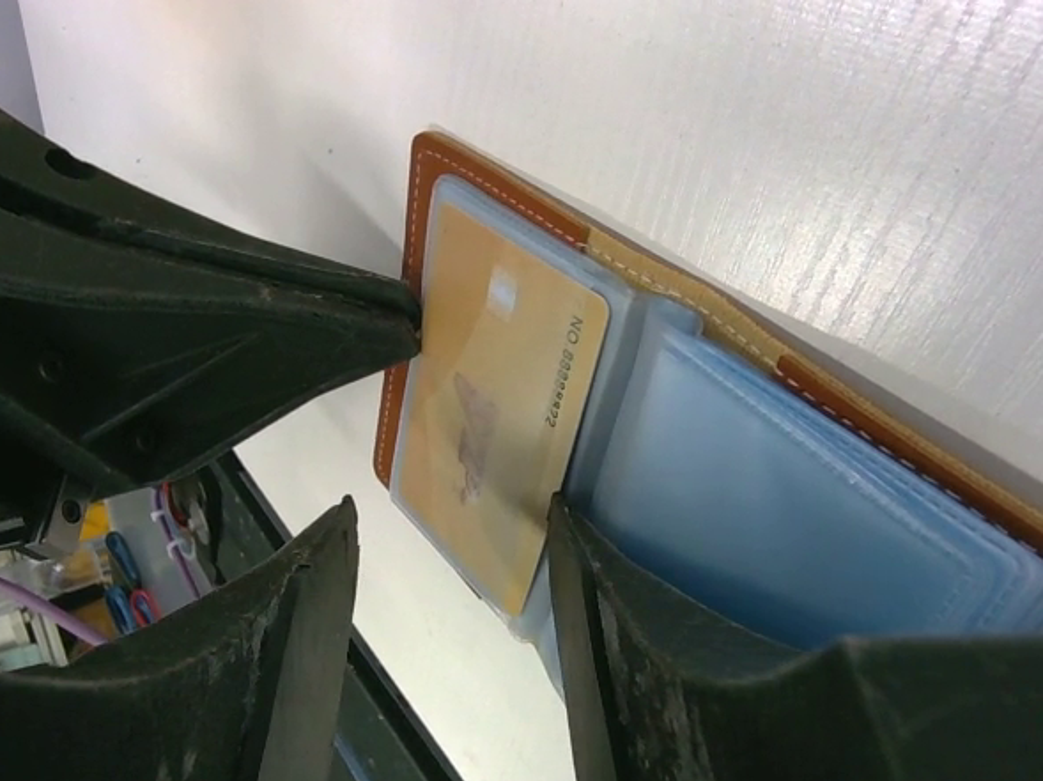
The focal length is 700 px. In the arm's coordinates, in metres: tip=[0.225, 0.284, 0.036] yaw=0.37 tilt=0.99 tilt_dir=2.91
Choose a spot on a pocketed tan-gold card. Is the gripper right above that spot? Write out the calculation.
Pocketed tan-gold card: at (514, 332)
Going straight down, the gripper lands at: (515, 496)
Offset right in the picture ≈ 0.001 m
Offset up in the picture ≈ 0.038 m
Picture right, in the arm's axes = (cos(yaw), sin(yaw)) = (cos(0.37), sin(0.37)) = (0.932, 0.362)
Picture up, in the arm's axes = (-sin(yaw), cos(yaw)) = (-0.362, 0.932)
Move = offset right × picture right + offset up × picture up = 0.001 × (0.932, 0.362) + 0.038 × (-0.362, 0.932) = (-0.013, 0.036) m
Goal = tip + move = (0.225, 0.284) + (-0.013, 0.036) = (0.212, 0.320) m
Distance to move = √((-0.013)² + 0.036²) = 0.038 m
Lined up (within 0.02 m)? 0.038 ≥ 0.02, so no
